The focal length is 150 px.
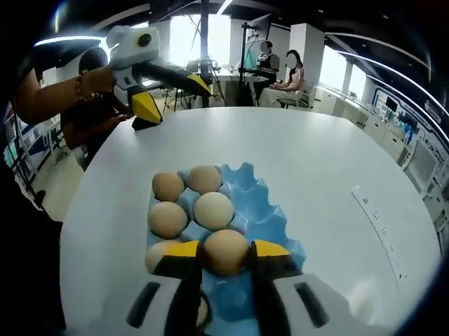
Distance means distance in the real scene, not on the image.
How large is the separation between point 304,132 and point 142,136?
0.46 metres

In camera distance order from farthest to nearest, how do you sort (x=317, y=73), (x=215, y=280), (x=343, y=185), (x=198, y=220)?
(x=317, y=73), (x=343, y=185), (x=198, y=220), (x=215, y=280)

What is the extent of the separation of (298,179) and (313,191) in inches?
1.45

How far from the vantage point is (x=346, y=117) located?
2253 mm

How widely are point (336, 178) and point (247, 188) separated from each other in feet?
0.70

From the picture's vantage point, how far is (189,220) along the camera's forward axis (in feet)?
0.46

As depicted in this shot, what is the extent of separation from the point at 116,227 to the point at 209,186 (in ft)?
0.49

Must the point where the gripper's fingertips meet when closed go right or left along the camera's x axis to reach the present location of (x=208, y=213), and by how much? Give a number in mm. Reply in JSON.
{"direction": "left", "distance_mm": 28}

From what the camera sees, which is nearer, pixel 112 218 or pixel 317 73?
pixel 112 218

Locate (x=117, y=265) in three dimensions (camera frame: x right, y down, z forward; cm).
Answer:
(-13.4, 11.5, 11.6)

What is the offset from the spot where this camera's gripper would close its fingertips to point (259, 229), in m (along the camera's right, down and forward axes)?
(0.024, 0.005, 0.019)

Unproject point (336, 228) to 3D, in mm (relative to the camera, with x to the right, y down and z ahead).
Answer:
(167, 85, 165)

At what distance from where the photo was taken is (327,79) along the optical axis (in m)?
3.50

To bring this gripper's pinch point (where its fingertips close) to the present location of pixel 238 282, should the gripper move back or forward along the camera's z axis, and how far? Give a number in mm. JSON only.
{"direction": "back", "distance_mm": 27}

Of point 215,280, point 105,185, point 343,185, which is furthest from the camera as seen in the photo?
point 343,185

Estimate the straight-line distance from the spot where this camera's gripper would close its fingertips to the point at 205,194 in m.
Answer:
0.05

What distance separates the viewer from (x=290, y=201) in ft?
0.67

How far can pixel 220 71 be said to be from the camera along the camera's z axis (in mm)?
2172

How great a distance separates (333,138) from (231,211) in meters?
0.46

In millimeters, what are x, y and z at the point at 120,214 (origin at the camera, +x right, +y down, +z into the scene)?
(-156, 62, 171)

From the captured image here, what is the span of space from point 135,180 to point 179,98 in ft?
7.27

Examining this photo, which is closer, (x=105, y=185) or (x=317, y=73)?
(x=105, y=185)

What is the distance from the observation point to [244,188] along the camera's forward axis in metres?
0.19

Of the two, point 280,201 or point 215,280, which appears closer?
point 215,280

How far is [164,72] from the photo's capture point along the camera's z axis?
17.6cm

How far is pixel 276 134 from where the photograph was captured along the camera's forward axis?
365 mm

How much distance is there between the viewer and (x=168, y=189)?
16.0 centimetres
